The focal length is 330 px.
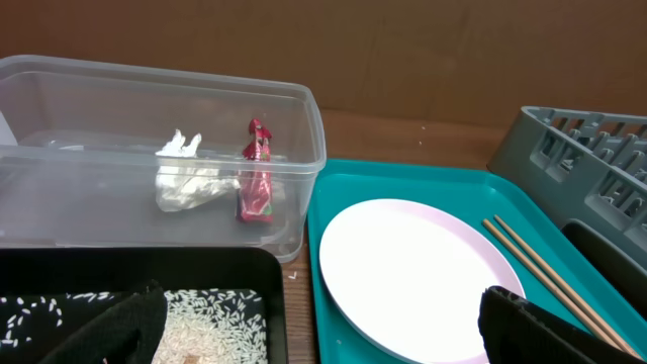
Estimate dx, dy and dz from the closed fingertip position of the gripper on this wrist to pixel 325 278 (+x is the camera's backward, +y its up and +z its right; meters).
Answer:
(-0.175, -0.045, 0.001)

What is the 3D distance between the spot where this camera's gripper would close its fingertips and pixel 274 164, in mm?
159

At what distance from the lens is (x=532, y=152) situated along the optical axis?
45.2cm

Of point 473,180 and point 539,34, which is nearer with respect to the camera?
point 473,180

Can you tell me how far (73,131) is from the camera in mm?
387

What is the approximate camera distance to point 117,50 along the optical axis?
1.730 feet

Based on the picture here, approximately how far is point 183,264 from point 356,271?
0.481ft

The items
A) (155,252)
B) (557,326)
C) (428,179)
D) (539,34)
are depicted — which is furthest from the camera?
(539,34)

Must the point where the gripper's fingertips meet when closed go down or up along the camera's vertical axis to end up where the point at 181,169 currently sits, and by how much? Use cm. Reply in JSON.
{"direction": "up", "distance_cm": 4.4}

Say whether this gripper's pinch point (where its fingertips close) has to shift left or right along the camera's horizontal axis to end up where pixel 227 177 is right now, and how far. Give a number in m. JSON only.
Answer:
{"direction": "left", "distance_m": 0.071}

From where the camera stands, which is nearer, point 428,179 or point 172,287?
point 172,287

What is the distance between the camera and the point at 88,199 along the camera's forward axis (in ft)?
0.812

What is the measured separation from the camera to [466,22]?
554mm

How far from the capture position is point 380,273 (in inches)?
11.94

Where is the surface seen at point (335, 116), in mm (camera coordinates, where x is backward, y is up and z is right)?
(-595, 120, 19)

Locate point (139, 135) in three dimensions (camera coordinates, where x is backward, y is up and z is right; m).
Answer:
(-0.401, 0.058, -0.228)

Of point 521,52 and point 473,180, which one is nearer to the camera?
point 473,180

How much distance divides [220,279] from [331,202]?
0.162 meters

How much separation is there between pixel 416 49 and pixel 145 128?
1.471 feet

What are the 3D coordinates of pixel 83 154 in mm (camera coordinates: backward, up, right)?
(-223, 20, -166)

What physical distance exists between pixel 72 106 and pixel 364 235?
0.358 m

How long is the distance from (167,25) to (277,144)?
28.8 cm

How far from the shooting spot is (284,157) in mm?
427

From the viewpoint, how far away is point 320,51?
55.7 cm

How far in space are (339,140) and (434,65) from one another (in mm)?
237

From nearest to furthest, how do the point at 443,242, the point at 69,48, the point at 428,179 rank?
1. the point at 443,242
2. the point at 428,179
3. the point at 69,48

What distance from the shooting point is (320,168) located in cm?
25.7
